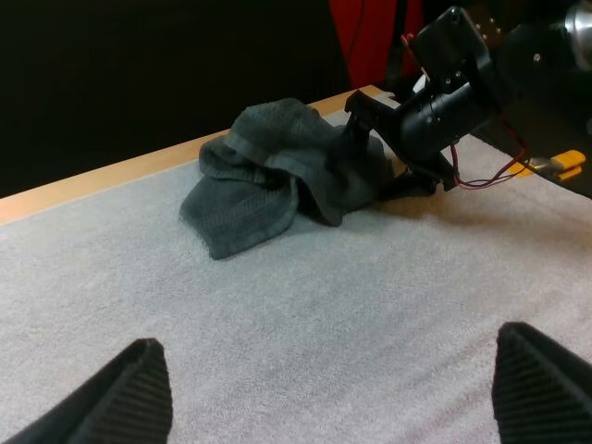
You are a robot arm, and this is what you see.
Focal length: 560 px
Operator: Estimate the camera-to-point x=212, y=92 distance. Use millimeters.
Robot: 1135 millimetres
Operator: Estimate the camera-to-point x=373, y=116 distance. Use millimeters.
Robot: 601 millimetres
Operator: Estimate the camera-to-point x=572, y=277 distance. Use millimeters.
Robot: 624 millimetres
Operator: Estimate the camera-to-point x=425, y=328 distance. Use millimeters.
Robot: 560 millimetres
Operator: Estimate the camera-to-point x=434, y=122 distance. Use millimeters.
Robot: 569 millimetres
